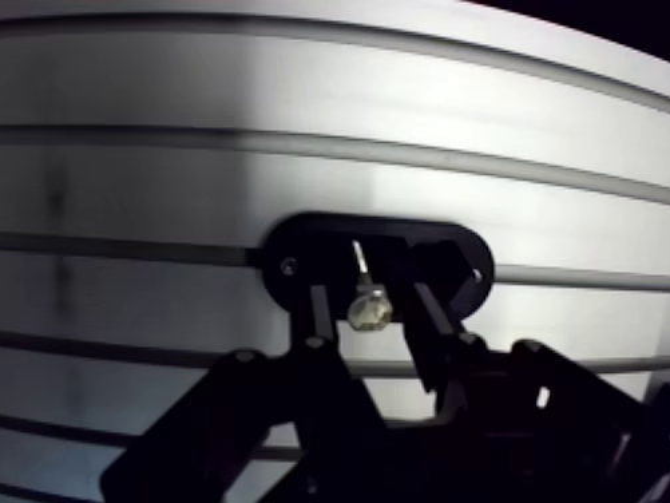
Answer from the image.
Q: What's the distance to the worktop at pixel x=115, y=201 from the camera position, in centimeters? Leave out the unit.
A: 20.4
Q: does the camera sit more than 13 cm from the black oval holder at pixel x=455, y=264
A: Yes
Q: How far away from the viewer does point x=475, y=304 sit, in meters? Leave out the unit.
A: 0.227
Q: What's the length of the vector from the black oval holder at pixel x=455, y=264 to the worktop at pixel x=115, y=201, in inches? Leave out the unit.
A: 5.9
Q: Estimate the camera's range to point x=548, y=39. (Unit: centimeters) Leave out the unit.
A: 21.5
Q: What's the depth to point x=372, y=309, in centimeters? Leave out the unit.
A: 17.7
